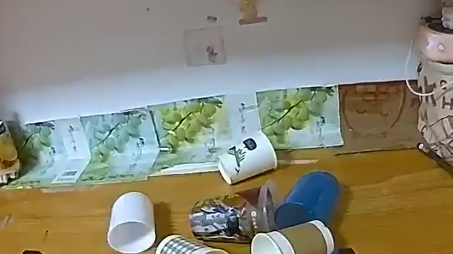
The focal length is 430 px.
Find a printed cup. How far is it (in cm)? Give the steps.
Pixel: (250, 157)
Endpoints: (218, 169), (273, 147)
Size in the image = sqrt((273 - 218)^2 + (169 - 147)^2) = 59 px
True size: about 9.7 cm
Depth = focal length * true size / size in the image = 430 * 9.7 / 59 = 70.7 cm
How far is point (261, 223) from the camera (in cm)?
51.6
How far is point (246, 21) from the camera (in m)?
0.736
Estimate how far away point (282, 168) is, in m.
0.735
